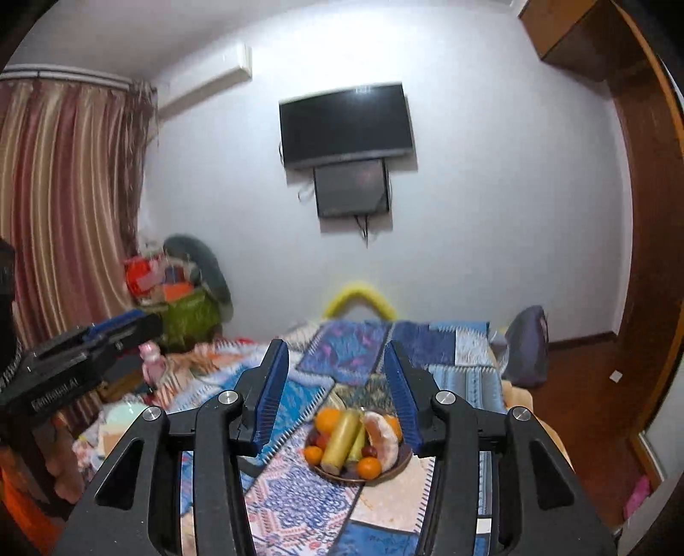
How far does the pale peeled segment seen at 381,432 sit from the surface at 451,118?
Roughly 1.52 metres
Distance to the surface at 298,302 exceeds distance to the pale peeled segment seen at 381,432 by how much?
Roughly 1.30 metres
Let me know the depth of the surface at 247,282.
Roughly 1.71 metres
